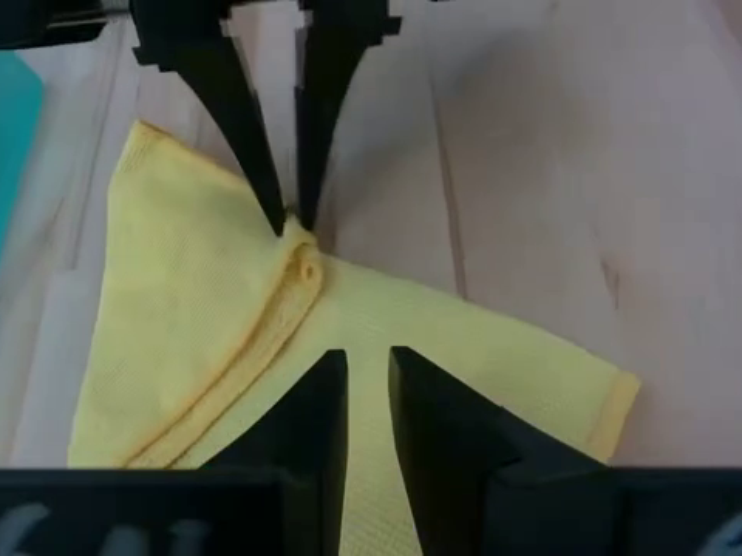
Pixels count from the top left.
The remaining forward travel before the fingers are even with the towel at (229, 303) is 9.1 cm.
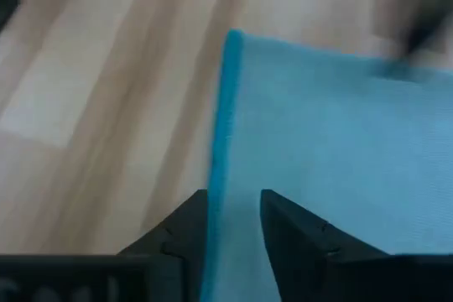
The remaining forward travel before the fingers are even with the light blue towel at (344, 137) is 3.1 cm.
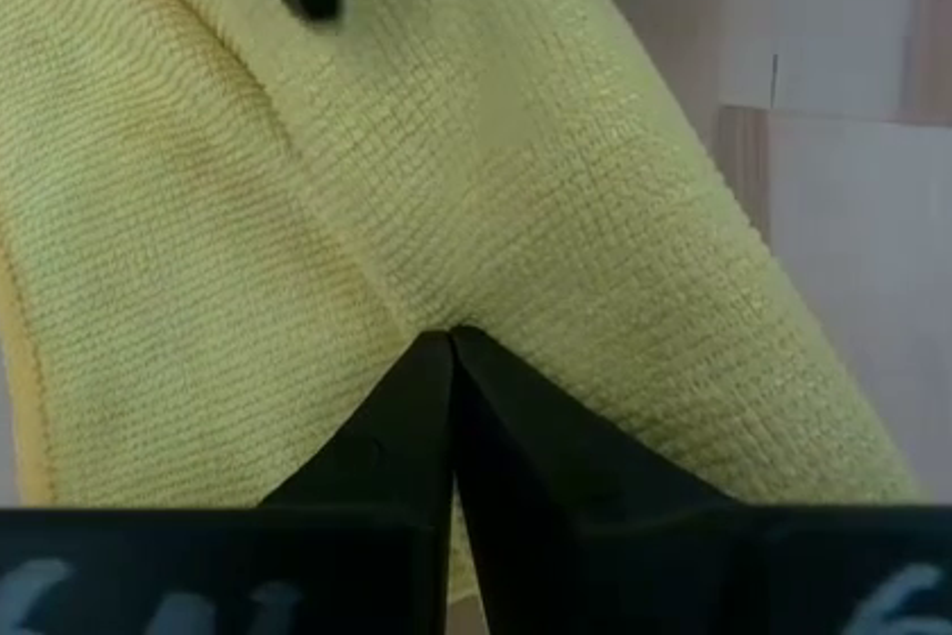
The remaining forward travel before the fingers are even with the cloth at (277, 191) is 1.8 cm.
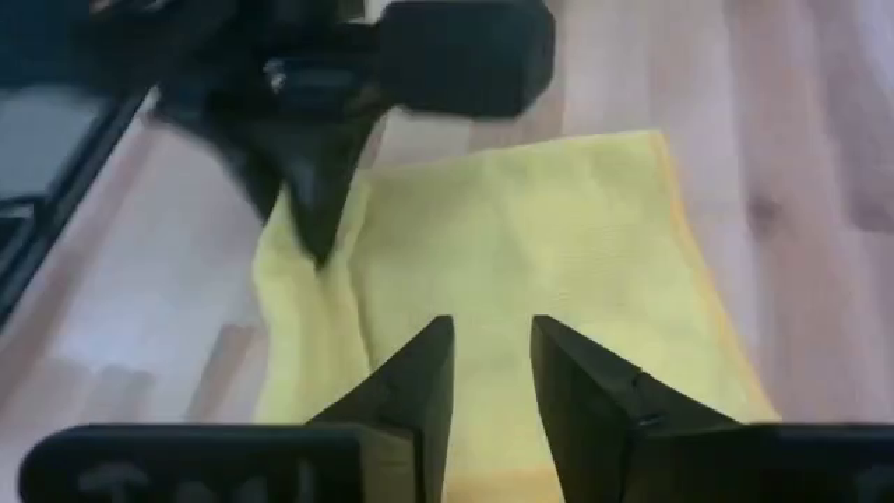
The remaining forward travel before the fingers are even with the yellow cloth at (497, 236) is 9.7 cm.
